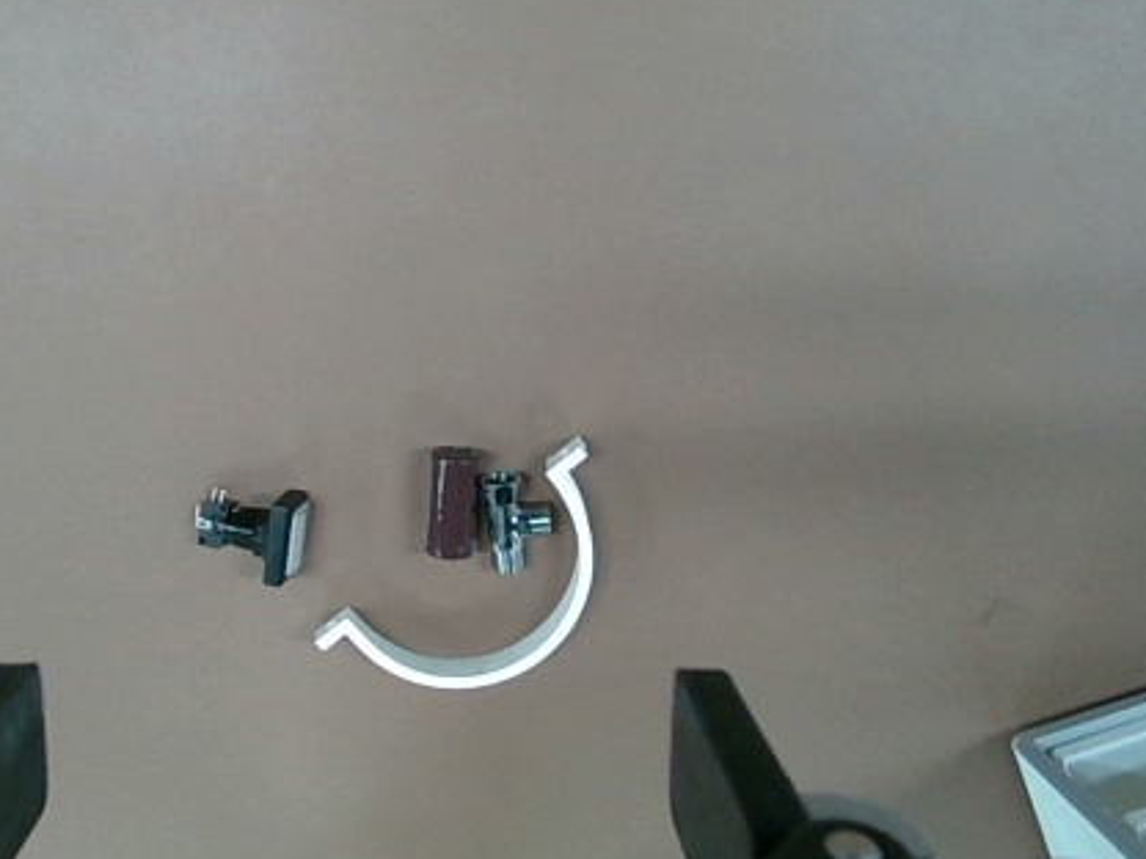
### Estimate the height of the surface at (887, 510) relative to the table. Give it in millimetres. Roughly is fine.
Approximately 0 mm

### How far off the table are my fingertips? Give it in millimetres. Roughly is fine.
Approximately 461 mm

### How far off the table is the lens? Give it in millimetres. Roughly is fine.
Approximately 613 mm

